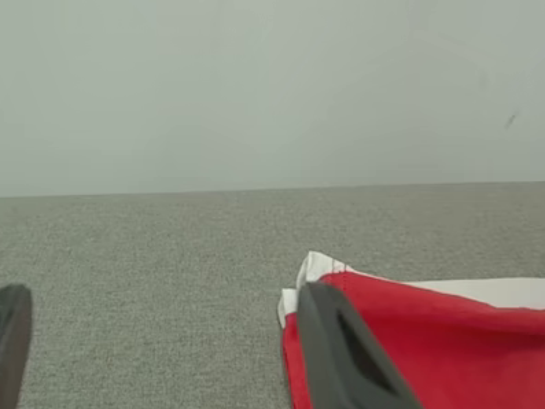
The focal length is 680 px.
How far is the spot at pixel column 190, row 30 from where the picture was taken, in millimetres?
About 560 millimetres

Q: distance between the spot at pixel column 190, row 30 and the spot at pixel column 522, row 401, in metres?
About 0.416 metres

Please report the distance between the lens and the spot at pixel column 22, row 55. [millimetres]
About 545 millimetres

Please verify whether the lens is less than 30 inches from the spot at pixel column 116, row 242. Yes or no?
Yes

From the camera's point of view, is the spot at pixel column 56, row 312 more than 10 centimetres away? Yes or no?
Yes

